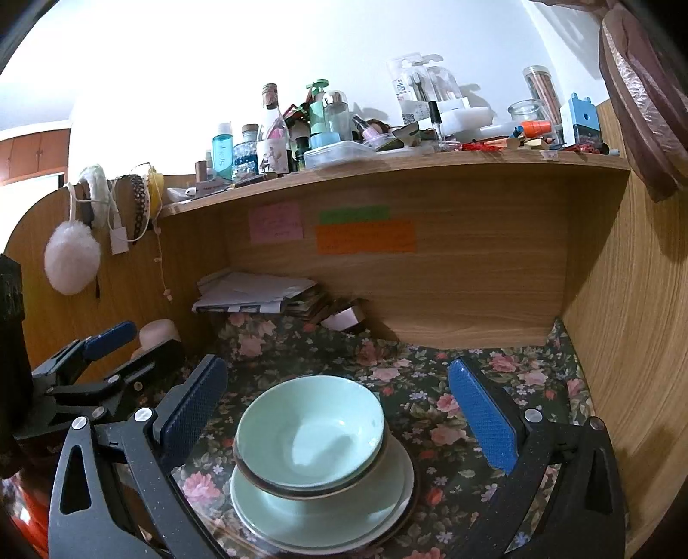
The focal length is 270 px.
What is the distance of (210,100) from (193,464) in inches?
32.99

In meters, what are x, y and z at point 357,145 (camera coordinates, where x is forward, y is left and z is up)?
(0.248, -0.023, 0.144)

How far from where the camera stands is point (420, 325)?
0.518 meters

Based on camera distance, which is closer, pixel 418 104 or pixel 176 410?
pixel 176 410

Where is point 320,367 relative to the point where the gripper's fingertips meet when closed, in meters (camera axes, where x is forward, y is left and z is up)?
(0.363, 0.031, -0.120)

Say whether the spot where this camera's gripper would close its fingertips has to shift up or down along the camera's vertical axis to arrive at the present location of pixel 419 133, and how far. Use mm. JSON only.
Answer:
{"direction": "up", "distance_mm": 195}

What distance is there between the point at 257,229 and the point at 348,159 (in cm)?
39.4

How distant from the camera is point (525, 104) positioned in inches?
9.24

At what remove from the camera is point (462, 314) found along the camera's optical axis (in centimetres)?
47.8

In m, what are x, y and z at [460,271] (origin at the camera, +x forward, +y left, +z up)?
(0.457, -0.234, 0.025)

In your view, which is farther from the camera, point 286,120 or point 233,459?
point 286,120

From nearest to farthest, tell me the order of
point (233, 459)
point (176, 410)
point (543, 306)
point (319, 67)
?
point (176, 410) < point (233, 459) < point (543, 306) < point (319, 67)

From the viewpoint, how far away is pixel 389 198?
0.466m

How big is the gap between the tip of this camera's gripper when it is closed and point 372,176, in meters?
0.230

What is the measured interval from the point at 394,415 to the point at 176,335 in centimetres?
39.7

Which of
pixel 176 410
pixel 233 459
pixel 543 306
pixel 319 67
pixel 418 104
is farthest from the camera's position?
pixel 319 67

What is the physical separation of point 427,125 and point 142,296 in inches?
21.87

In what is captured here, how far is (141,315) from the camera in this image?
41.2 cm

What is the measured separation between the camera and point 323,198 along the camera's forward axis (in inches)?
20.31

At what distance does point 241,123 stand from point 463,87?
513 mm

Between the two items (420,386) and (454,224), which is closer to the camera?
(420,386)

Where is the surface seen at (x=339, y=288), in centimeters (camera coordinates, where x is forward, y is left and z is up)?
(56.4, -0.8, -0.7)

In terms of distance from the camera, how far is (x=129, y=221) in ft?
1.192

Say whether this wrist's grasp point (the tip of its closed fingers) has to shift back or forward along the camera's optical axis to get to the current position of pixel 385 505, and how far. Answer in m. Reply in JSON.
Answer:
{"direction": "forward", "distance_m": 0.051}

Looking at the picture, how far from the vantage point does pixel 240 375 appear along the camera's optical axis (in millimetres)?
472

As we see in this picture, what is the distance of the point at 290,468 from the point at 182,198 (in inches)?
18.42

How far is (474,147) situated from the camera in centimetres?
22.1
